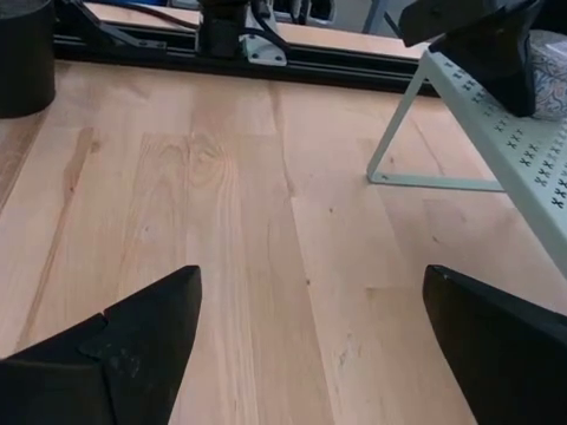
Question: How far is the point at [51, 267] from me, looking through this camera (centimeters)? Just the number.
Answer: 26.9

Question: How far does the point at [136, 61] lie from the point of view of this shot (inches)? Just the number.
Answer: 18.0

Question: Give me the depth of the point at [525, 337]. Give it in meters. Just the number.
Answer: 0.070

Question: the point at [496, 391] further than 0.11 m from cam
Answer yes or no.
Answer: No.

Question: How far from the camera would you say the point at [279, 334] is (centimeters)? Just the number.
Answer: 26.9

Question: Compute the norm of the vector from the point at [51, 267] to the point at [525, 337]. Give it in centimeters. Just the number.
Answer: 29.1

